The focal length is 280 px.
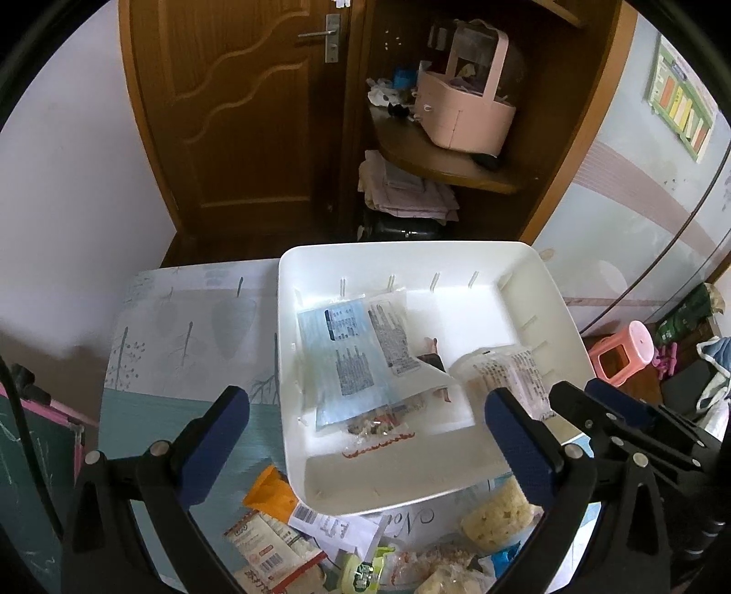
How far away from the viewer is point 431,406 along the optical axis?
279 millimetres

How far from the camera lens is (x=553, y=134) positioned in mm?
350

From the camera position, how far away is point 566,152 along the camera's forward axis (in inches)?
13.06

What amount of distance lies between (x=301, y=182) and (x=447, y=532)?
47.43 inches

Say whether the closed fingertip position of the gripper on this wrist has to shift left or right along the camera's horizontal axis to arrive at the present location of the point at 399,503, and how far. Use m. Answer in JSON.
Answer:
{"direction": "right", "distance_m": 0.025}

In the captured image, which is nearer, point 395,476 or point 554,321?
point 395,476

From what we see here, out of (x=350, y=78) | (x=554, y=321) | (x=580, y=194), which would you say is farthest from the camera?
(x=350, y=78)

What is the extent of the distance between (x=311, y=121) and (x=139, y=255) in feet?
2.874

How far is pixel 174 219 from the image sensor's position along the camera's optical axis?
110.2cm

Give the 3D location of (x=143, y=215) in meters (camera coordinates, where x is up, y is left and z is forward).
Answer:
(0.398, 0.925, 0.870)

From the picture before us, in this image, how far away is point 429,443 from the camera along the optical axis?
0.258m

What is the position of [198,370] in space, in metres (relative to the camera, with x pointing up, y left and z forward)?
(-0.070, 0.188, 0.279)

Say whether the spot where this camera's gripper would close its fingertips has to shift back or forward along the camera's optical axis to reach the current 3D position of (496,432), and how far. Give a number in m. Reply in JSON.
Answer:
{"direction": "back", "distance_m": 0.039}

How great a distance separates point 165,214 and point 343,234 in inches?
34.92

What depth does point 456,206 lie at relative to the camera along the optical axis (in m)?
0.780

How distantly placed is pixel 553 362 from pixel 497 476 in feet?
0.592

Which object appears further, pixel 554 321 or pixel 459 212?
pixel 459 212

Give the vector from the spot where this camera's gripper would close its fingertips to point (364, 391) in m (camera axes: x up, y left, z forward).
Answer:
(-0.036, -0.001, 0.107)

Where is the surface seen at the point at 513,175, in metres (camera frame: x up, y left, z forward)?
(0.293, -0.327, 0.498)

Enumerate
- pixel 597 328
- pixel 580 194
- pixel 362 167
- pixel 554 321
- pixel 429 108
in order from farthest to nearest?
pixel 597 328
pixel 362 167
pixel 429 108
pixel 580 194
pixel 554 321

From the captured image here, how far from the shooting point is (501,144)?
49.7cm

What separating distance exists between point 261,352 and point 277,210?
3.448 ft

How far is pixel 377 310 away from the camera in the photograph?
0.295 meters

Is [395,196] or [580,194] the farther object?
[395,196]

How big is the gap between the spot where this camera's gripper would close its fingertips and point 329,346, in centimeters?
14.9

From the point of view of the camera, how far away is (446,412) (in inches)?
10.93

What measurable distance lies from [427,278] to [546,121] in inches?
16.22
